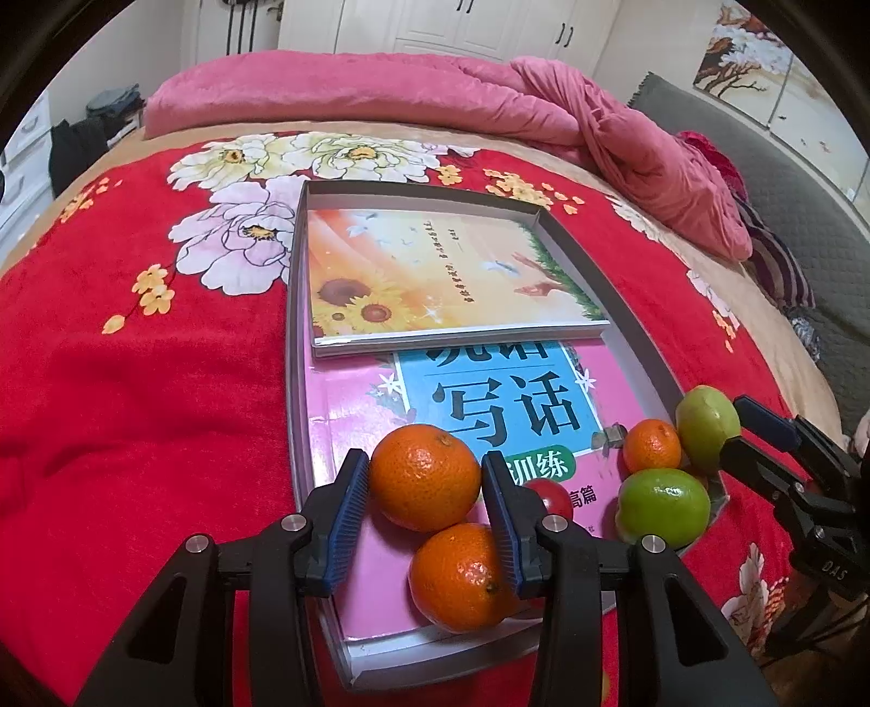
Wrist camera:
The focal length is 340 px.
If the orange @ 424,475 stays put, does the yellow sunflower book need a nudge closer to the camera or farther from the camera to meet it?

Closer

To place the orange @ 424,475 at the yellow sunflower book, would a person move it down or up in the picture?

Up

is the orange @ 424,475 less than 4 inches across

Yes

